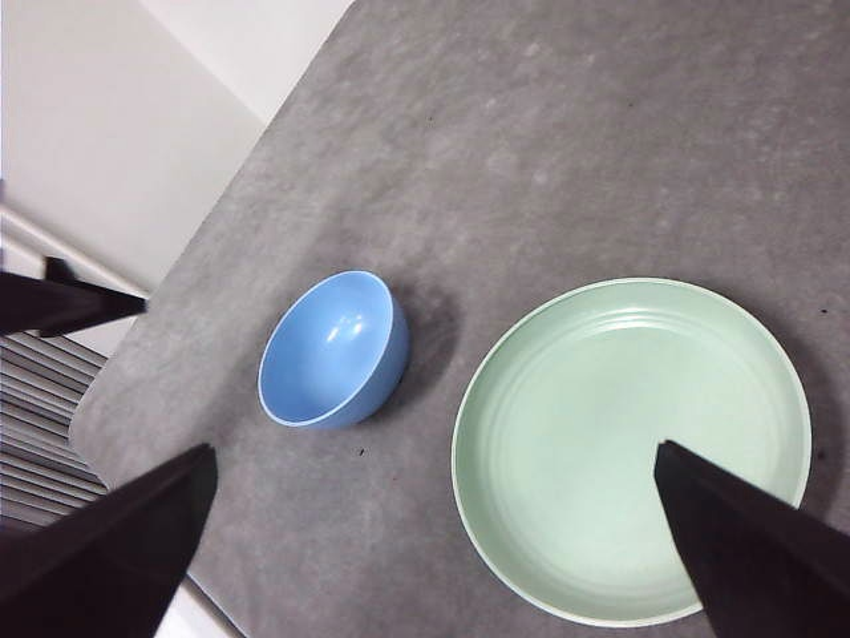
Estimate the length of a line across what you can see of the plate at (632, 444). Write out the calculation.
Actual size ≈ 19.7 cm
Edges: (501, 579), (750, 315)
Size in the image = √((750 - 501)² + (579 - 315)²) = 363 px
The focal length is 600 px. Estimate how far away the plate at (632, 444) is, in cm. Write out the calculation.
Depth = focal length × actual size / size in the image = 600 × 19.7 / 363 = 32.6 cm
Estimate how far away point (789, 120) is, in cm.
40.0
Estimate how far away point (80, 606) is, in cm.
8.3
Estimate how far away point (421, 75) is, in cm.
70.5
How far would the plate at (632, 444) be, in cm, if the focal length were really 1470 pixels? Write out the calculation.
Depth = focal length × actual size / size in the image = 1470 × 19.7 / 363 = 79.8 cm
